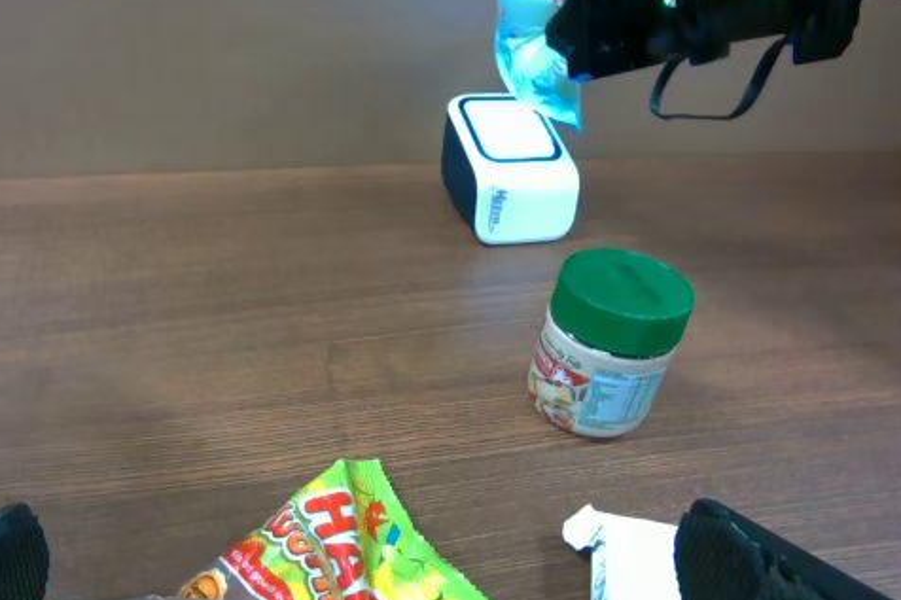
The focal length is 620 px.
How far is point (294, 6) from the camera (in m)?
0.528
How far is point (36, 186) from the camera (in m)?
0.555
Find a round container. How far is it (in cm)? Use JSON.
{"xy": [621, 305], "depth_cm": 29.3}
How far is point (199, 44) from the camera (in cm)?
53.1
